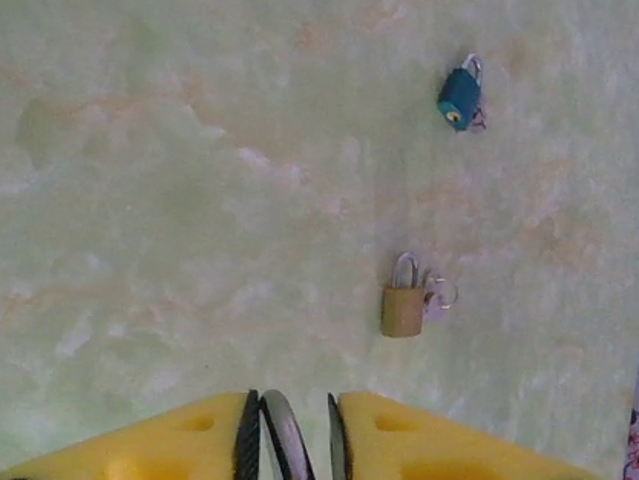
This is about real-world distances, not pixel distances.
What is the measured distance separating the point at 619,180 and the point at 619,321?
0.454 feet

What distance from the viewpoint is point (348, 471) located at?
0.072 meters

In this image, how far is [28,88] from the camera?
168 millimetres

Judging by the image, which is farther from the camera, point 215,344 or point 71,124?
point 215,344

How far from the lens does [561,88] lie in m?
0.442

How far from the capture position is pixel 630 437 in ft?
2.286

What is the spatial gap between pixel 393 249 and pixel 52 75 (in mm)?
188

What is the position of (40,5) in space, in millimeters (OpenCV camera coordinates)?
(-82, -69, 167)

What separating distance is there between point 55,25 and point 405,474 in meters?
0.161

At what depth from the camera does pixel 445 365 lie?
361 mm

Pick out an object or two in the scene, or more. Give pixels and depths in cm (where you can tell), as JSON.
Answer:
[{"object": "green marbled table", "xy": [104, 135], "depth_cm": 18.7}, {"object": "small blue padlock", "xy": [458, 98], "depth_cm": 32.3}, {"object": "small brass padlock", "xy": [403, 310], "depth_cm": 30.6}, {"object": "metal bar", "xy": [296, 473]}]

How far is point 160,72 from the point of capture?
0.653 feet

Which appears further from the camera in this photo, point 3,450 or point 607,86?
point 607,86

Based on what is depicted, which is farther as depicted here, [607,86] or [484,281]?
[607,86]

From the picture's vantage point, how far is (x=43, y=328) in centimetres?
18.1

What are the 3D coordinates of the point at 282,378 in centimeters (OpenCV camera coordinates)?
(-1.6, 5.8, 26.1)

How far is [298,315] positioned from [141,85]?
119 millimetres

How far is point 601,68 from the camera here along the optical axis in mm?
497
